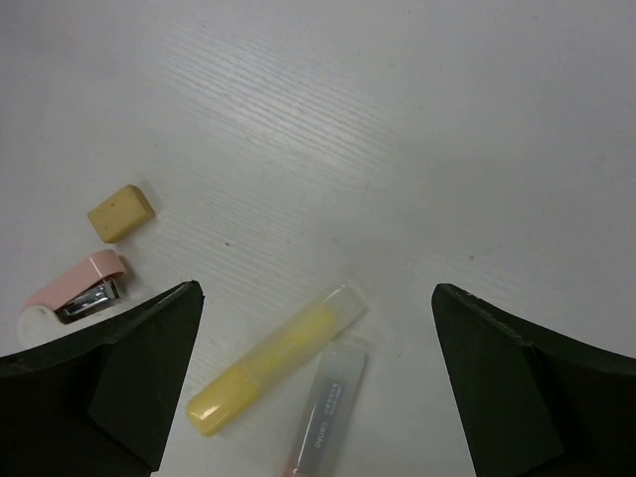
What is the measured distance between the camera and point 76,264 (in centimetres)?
22.0

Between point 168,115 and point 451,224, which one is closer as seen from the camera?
point 451,224

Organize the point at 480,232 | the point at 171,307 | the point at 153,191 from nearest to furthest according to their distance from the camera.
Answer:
1. the point at 171,307
2. the point at 480,232
3. the point at 153,191

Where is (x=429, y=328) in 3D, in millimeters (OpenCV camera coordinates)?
(64, 51, 218)

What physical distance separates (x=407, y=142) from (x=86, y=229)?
0.203m

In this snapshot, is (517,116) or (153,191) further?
(153,191)

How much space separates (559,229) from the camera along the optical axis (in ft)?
0.700

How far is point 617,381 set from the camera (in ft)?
0.187

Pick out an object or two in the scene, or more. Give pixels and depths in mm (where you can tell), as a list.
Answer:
- yellow highlighter [273, 360]: 216 mm
- pink stapler [75, 291]: 219 mm
- clear-capped orange highlighter [328, 407]
- beige eraser [120, 212]: 229 mm

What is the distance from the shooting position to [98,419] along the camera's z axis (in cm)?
8.2

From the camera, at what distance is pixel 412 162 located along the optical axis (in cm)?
22.4

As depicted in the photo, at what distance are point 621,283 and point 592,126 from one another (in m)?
0.087

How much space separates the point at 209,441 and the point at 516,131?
25.2cm

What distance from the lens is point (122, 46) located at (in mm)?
247

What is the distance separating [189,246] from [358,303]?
0.348 ft

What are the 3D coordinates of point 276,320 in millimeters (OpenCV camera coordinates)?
(-22, 49, 228)

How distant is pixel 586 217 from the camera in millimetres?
212

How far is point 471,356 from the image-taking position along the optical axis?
11.1cm
